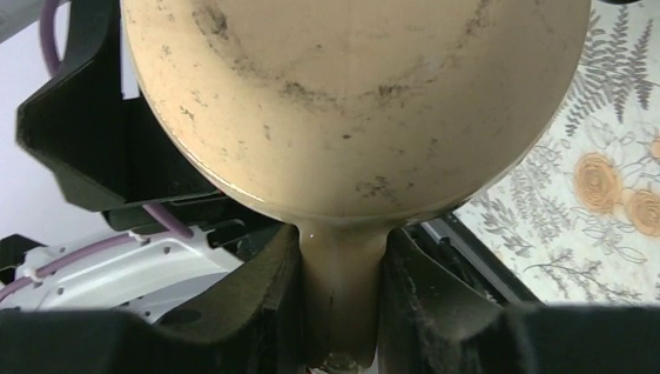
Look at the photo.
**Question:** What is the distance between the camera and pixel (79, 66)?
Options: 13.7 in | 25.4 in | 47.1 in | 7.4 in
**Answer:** 7.4 in

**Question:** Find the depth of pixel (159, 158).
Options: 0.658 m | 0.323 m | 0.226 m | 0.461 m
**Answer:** 0.226 m

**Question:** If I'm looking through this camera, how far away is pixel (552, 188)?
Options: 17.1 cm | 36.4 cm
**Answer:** 36.4 cm

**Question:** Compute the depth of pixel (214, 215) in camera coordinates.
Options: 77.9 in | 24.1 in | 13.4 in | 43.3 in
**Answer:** 13.4 in

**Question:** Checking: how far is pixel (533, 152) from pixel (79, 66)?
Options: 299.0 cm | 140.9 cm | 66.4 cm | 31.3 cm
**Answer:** 31.3 cm

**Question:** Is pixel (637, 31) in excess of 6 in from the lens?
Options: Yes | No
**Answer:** Yes

